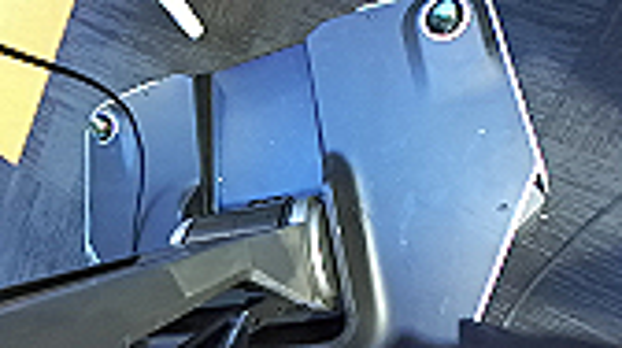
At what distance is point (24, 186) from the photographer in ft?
3.140

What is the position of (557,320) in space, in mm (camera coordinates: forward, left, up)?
(546, -435, -244)

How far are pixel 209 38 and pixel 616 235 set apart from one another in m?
0.924

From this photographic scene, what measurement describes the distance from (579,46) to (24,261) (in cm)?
147.0

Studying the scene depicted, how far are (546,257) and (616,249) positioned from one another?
0.098 m

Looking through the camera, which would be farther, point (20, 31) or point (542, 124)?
point (20, 31)

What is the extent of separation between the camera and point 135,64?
35.09 inches

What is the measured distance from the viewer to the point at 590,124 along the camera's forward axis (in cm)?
54.7

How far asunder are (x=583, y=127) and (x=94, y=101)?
1.122 meters

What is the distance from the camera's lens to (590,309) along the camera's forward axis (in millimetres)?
531

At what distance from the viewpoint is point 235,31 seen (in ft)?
2.634

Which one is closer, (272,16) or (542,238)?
(542,238)

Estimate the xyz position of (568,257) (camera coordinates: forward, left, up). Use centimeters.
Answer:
(54.1, -45.0, -13.6)

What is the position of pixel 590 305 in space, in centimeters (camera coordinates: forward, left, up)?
(53.1, -47.8, -21.3)

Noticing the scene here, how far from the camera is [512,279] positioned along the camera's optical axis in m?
0.568

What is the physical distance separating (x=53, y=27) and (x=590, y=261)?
1.359 meters

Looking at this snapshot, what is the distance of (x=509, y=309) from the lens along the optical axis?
57.0cm

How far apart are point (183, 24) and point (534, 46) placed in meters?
0.762

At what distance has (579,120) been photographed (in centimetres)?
55.3

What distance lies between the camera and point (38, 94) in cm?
93.5

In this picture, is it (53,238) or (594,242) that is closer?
(594,242)
